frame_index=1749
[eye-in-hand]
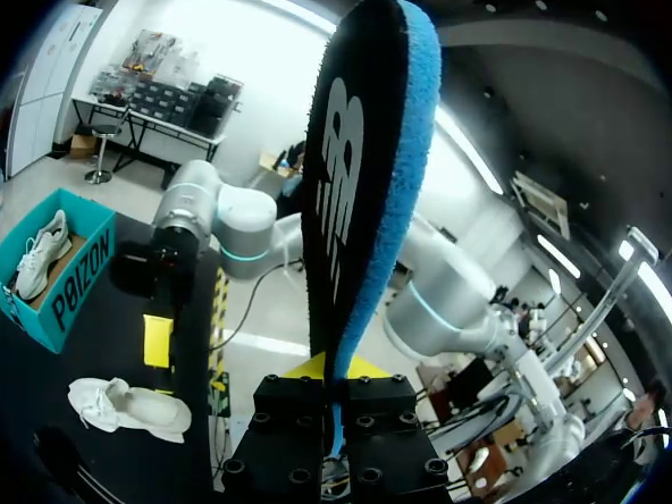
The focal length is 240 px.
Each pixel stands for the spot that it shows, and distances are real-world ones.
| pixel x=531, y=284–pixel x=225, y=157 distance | 8.0 metres. |
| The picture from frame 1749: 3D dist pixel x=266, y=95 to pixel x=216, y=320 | 2.4 metres. |
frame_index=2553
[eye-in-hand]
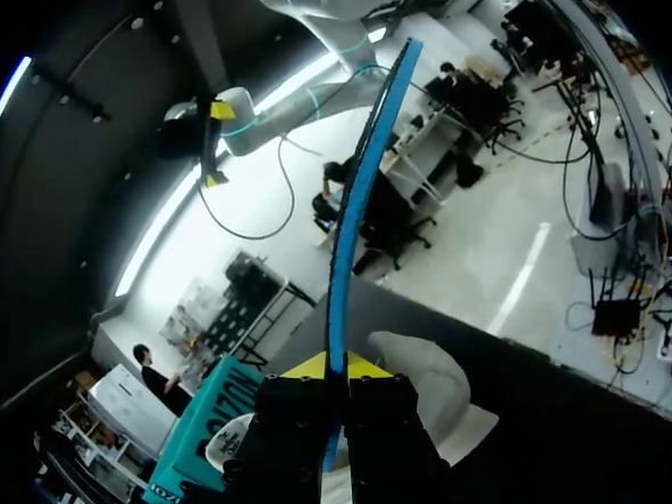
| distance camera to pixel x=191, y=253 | 2.8 metres. |
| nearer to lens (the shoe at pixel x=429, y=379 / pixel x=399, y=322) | The shoe at pixel x=429, y=379. |
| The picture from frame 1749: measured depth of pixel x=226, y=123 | 2.3 metres. |
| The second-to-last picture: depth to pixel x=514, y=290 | 5.8 metres. |
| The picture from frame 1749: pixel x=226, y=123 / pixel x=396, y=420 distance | 3.0 metres. |
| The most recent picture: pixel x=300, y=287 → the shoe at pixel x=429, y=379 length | 2.9 metres. |
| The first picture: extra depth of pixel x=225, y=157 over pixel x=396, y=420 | 2.5 metres. |
